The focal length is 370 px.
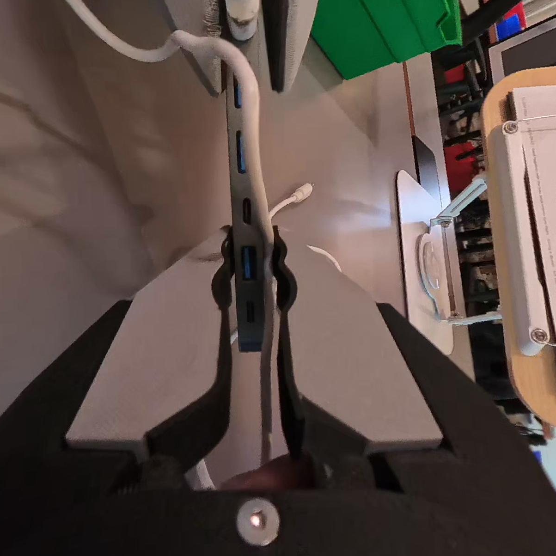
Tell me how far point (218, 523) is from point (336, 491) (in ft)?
0.06

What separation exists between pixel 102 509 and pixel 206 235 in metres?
0.16

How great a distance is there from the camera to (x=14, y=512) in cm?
5.3

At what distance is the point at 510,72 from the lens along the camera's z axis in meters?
0.78

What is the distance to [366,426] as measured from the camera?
6.8cm

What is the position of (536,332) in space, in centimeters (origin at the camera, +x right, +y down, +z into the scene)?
(20.9, 4.3, 32.2)

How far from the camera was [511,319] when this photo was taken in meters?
0.34

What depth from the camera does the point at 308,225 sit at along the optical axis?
28.6 cm

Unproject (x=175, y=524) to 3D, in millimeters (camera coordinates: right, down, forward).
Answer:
(-14, 33, 50)

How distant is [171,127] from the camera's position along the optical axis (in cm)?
18.9

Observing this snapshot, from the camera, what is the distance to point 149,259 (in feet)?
0.56

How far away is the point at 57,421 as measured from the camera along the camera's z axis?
0.212 ft

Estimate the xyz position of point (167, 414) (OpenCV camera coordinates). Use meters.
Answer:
(-0.021, 0.024, 0.067)

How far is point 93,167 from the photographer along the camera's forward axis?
153 millimetres
